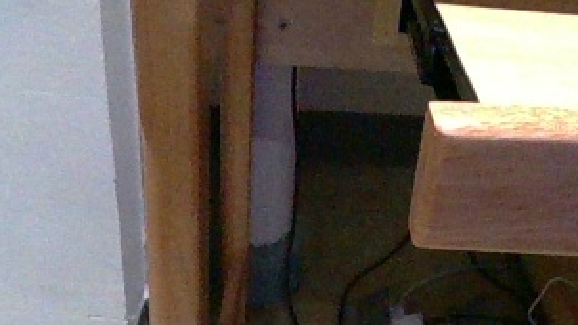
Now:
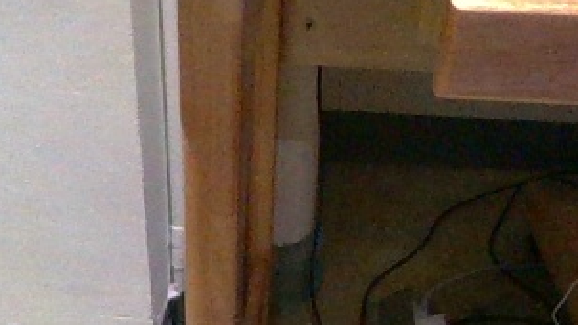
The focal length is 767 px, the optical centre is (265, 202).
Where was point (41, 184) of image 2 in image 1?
[13, 185]
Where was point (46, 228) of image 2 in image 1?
[19, 229]
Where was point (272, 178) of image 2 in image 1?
[248, 178]
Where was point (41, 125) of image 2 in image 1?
[12, 125]
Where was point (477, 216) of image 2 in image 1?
hidden
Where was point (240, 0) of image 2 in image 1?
[195, 1]
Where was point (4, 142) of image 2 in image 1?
out of view
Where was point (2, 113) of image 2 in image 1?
out of view
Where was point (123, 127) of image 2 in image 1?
[94, 127]
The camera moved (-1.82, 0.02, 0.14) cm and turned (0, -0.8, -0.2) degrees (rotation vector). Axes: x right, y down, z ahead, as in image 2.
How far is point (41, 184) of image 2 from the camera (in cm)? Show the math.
Same point in image 1: (13, 185)
Lens distortion: small
Without the rotation = (13, 185) rotated by (0, 0.8, 0.2) degrees = (25, 184)
Parallax in x = 25 - 41 = -16 px
Pixels from centre = 25 - 265 = -240 px
Depth = (focal length * move right - pixels from centre * move ahead) / parallax = (767 * (-1.82) - (-240) * 0.14) / (-16) = (-1395.94 - (-33.6)) / (-16) = -1362.34 / (-16) = 85.1 cm
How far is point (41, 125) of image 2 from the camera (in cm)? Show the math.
Same point in image 1: (12, 125)
Lens distortion: small
Without the rotation = (12, 125) rotated by (0, 0.8, 0.2) degrees = (24, 124)
Parallax in x = 24 - 41 = -17 px
Pixels from centre = 24 - 265 = -241 px
Depth = (focal length * move right - pixels from centre * move ahead) / parallax = (767 * (-1.82) - (-241) * 0.14) / (-17) = (-1395.94 - (-33.74)) / (-17) = -1362.2 / (-17) = 80.1 cm
